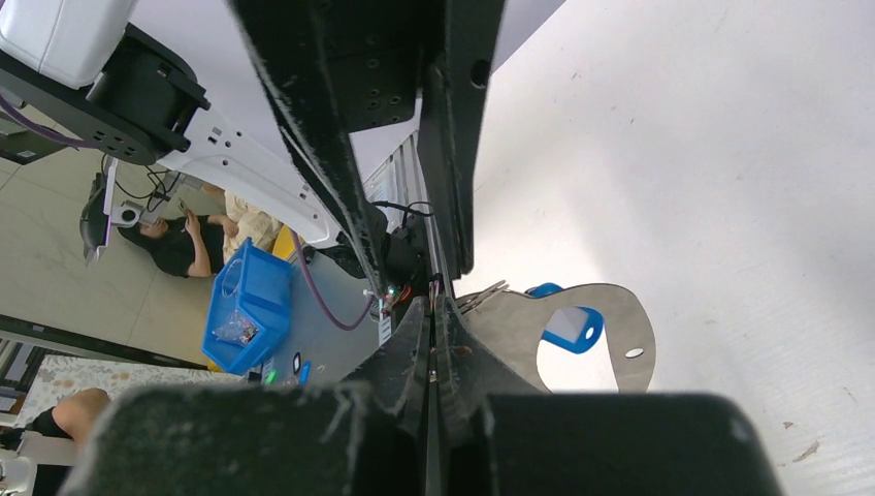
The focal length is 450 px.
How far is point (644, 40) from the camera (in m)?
0.488
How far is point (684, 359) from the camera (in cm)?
32.5
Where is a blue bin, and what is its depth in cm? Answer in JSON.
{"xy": [253, 279], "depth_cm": 88.8}
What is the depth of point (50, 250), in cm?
224.3
